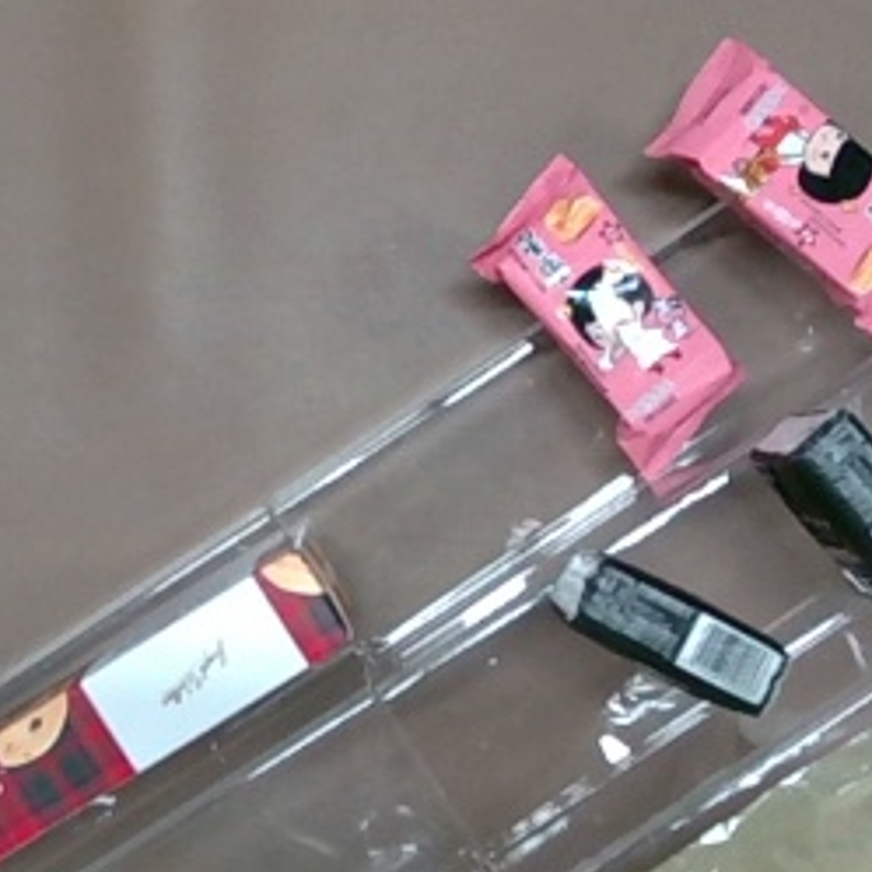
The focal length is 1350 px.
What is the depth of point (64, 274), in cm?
59.6
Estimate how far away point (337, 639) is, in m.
0.490
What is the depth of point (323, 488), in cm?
59.8
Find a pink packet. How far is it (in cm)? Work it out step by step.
Location: (751, 134)
Edge pixels: (765, 234), (847, 133)
Apparent span = √((847 - 765)² + (234 - 133)²) = 130 px
Real span ≈ 5.1 cm
Depth = focal length · real span / apparent span = 1350 · 5.1 / 130 = 53.0 cm
